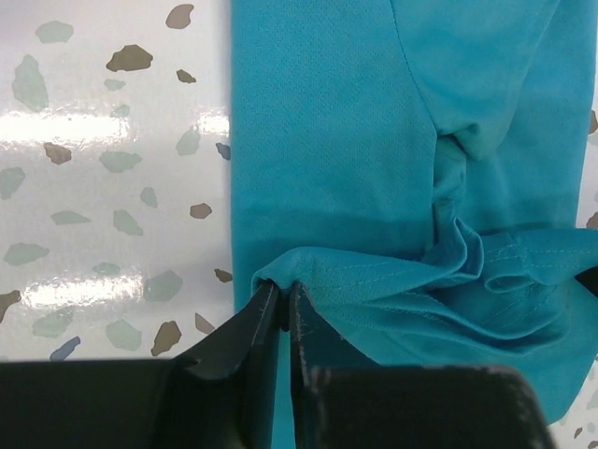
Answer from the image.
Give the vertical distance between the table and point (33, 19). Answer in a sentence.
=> Relative to the table, the height of point (33, 19) is 0.0 cm.
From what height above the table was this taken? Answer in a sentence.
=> The camera is 18.5 cm above the table.
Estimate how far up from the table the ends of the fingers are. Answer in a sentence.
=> To bring its tips level with the table, the hand must descend 4.7 cm.
